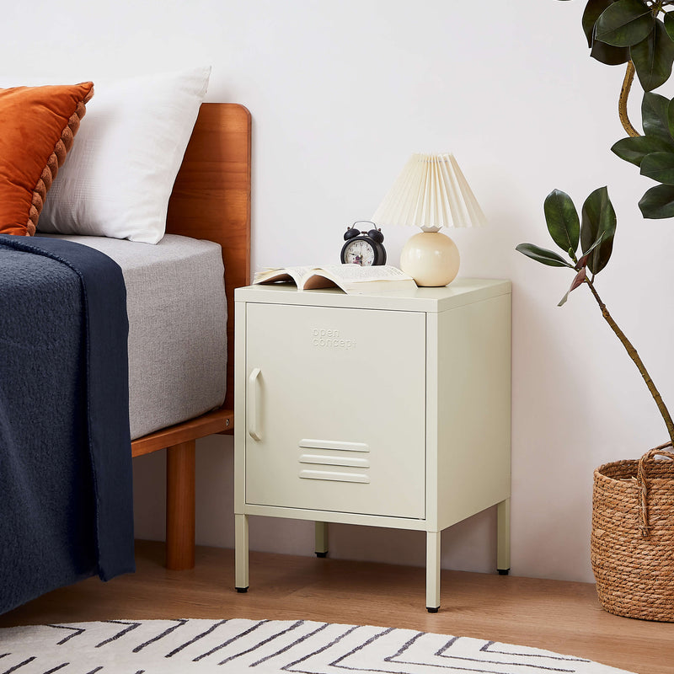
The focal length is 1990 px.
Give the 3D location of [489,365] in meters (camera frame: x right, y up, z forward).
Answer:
(0.30, -0.06, 3.96)

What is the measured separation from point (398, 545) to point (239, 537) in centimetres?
53

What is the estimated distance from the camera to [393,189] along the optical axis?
390 centimetres

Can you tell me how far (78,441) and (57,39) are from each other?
65.0 inches

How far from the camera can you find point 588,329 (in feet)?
13.3

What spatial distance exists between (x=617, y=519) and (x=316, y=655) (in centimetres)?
68

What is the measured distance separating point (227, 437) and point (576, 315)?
956mm

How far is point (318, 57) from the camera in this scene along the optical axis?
431 centimetres

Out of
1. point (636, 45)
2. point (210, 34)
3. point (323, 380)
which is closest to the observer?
point (636, 45)

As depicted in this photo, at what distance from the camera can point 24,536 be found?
3.14m

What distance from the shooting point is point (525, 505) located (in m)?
4.19

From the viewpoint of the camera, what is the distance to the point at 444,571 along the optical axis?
4271 mm

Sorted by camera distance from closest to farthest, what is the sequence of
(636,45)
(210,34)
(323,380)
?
1. (636,45)
2. (323,380)
3. (210,34)

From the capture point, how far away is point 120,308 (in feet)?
11.5

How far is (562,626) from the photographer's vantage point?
142 inches

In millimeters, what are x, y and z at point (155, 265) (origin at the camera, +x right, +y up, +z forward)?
(-354, 139, 3883)

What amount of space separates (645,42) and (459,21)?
1.05 meters

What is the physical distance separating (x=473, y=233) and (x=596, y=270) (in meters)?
0.70

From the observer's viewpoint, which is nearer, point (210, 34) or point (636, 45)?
point (636, 45)

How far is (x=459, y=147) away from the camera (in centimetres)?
415

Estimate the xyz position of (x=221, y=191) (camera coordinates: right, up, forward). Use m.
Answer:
(-0.26, 0.33, 4.45)

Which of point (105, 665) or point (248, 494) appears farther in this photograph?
point (248, 494)
